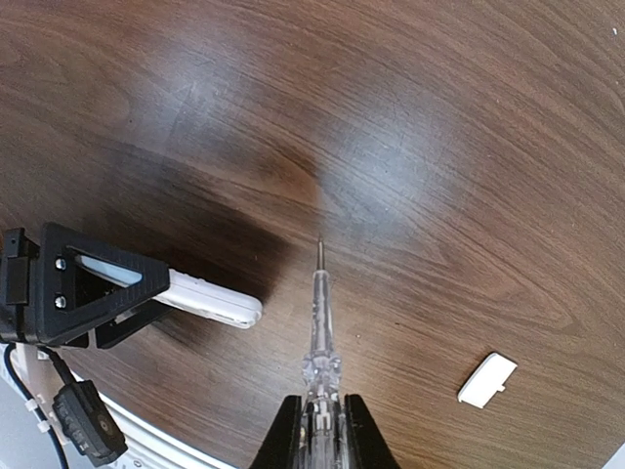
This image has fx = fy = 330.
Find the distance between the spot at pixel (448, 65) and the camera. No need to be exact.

The depth is 0.20 metres.

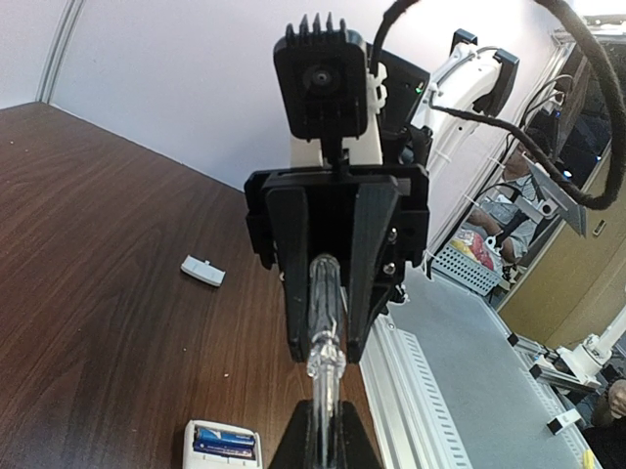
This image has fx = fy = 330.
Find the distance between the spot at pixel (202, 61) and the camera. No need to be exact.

The depth is 0.55 metres.

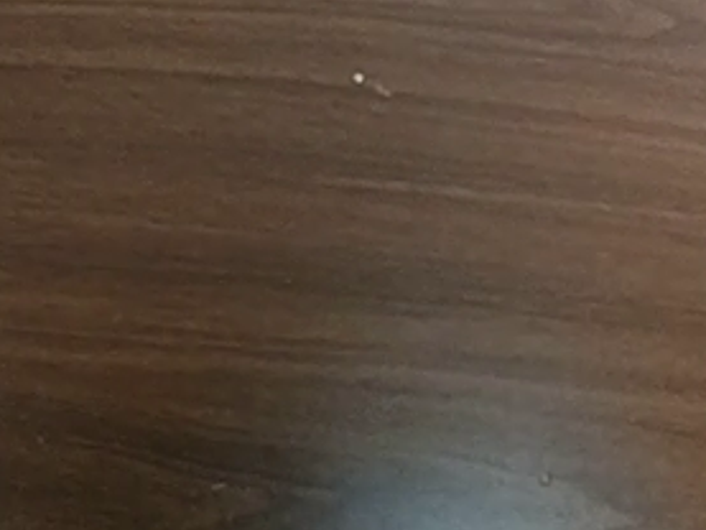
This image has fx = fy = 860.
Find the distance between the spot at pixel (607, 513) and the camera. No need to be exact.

The depth is 0.22 metres.

